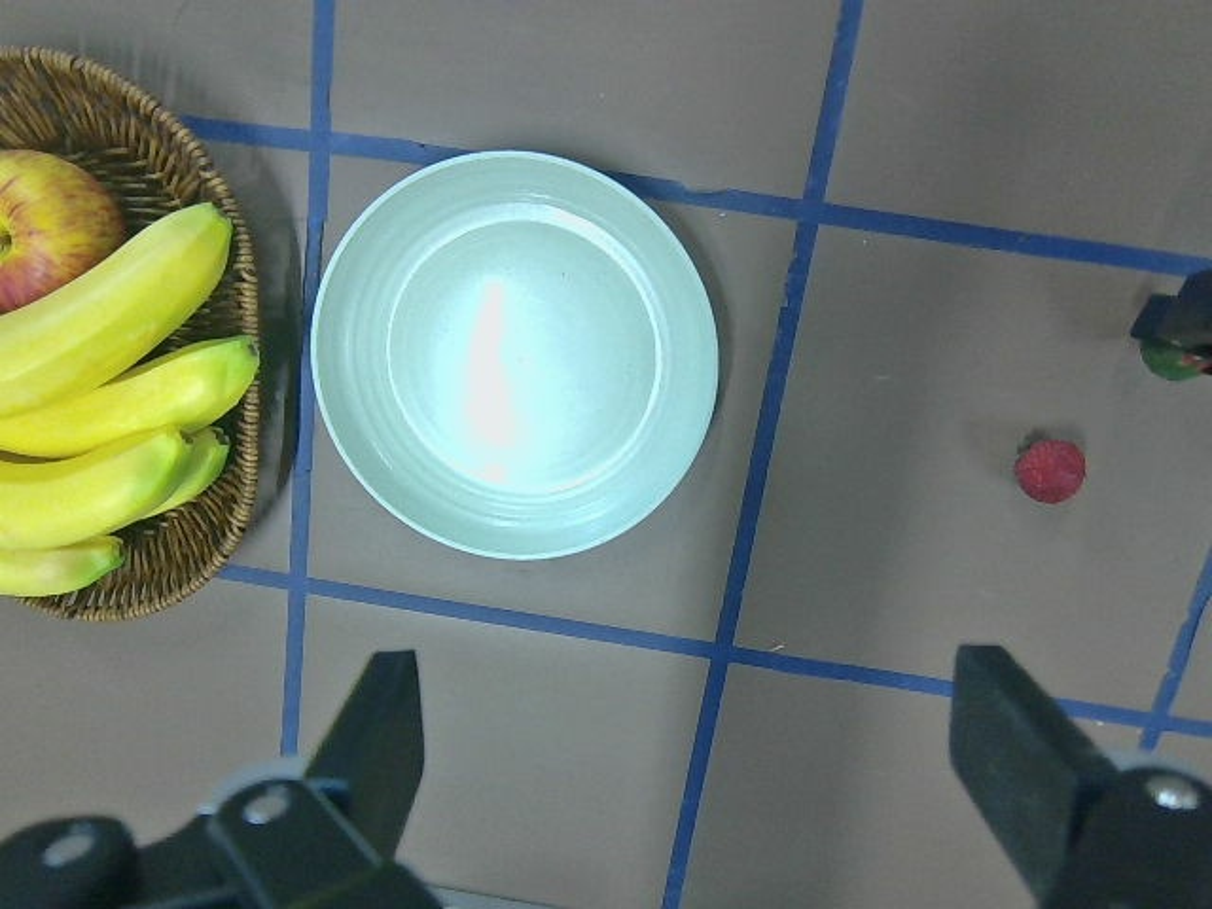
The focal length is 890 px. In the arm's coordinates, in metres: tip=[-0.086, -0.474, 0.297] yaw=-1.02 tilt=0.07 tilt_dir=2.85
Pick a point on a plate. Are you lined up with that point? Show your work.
Plate: at (516, 355)
Going straight down, the gripper lands at: (686, 386)
Offset right in the image ~ -0.085 m
Offset up in the image ~ 0.015 m
Image right, in the arm's axes = (cos(yaw), sin(yaw)) = (cos(-1.02), sin(-1.02)) = (0.523, -0.852)
Image up, in the arm's axes = (-sin(yaw), cos(yaw)) = (0.852, 0.523)
Move = offset right * image right + offset up * image up = -0.085 * (0.523, -0.852) + 0.015 * (0.852, 0.523) = (-0.032, 0.080) m
Target = tip + move = (-0.086, -0.474) + (-0.032, 0.080) = (-0.118, -0.394) m
Length of the move = sqrt((-0.032)**2 + 0.080**2) = 0.086 m
Lined up (within 0.02 m)? 0.086 >= 0.02, so no
